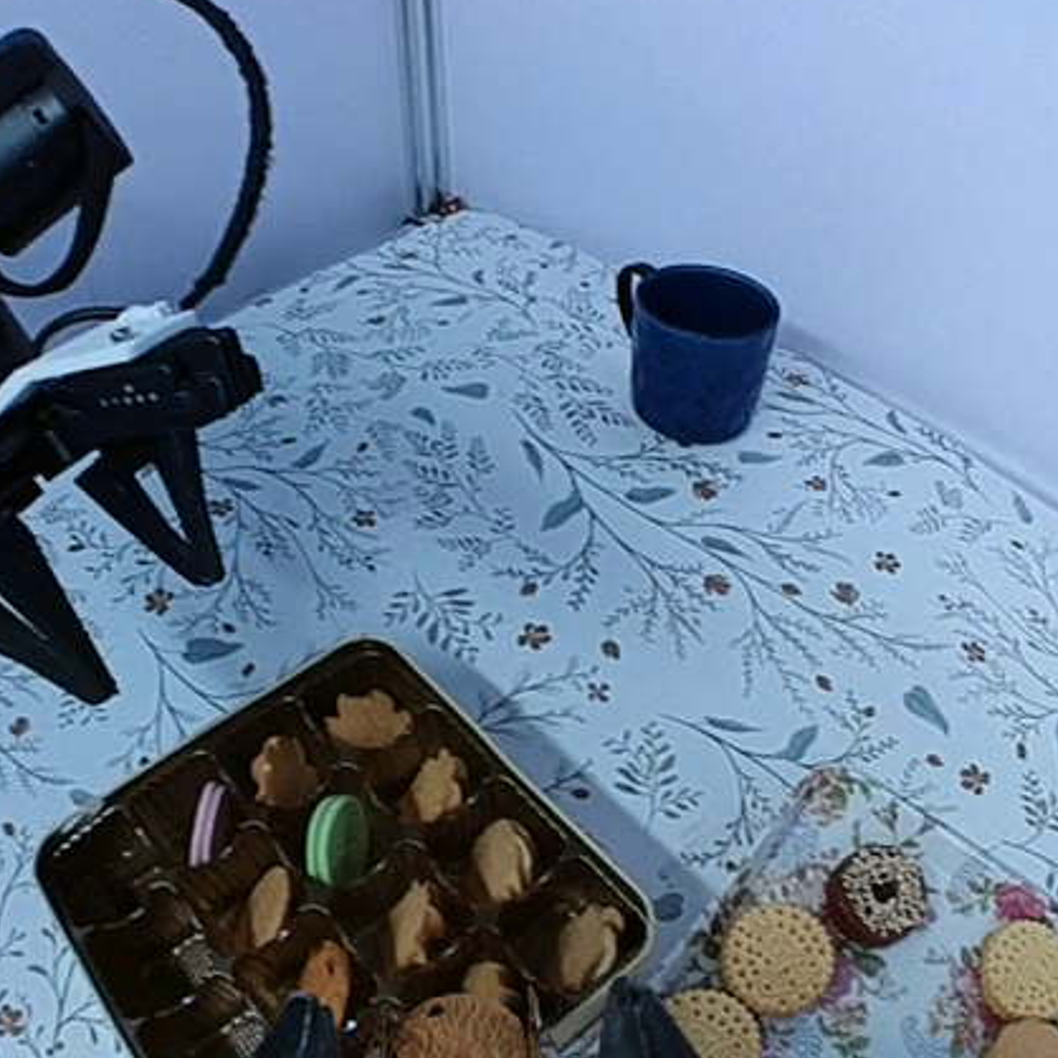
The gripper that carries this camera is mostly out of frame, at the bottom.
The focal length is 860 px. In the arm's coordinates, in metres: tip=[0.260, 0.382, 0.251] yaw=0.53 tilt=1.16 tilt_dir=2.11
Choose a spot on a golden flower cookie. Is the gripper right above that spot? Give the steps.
Golden flower cookie: pixel (725, 1033)
Going straight down, the gripper lands at: (475, 1045)
Error right in the image ≈ 0.088 m
Error up in the image ≈ 0.039 m
Image right, in the arm's axes = (cos(yaw), sin(yaw)) = (cos(0.53), sin(0.53)) = (0.863, 0.506)
Image up, in the arm's axes = (-sin(yaw), cos(yaw)) = (-0.506, 0.863)
Move = error right * image right + error up * image up = 0.088 * (0.863, 0.506) + 0.039 * (-0.506, 0.863) = (0.056, 0.078) m
Goal = tip + move = (0.260, 0.382) + (0.056, 0.078) = (0.316, 0.460) m
Length of the move = sqrt(0.056^2 + 0.078^2) = 0.096 m
Lined up (within 0.02 m)? 0.096 >= 0.02, so no
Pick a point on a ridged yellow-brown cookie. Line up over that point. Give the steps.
Ridged yellow-brown cookie: pixel (775, 947)
Going straight down, the gripper lands at: (475, 1045)
Error right in the image ≈ 0.114 m
Error up in the image ≈ 0.071 m
Image right, in the arm's axes = (cos(yaw), sin(yaw)) = (cos(0.53), sin(0.53)) = (0.863, 0.506)
Image up, in the arm's axes = (-sin(yaw), cos(yaw)) = (-0.506, 0.863)
Move = error right * image right + error up * image up = 0.114 * (0.863, 0.506) + 0.071 * (-0.506, 0.863) = (0.062, 0.119) m
Goal = tip + move = (0.260, 0.382) + (0.062, 0.119) = (0.322, 0.501) m
Length of the move = sqrt(0.062^2 + 0.119^2) = 0.134 m
Lined up to begin with (within 0.02 m)? 0.134 >= 0.02, so no
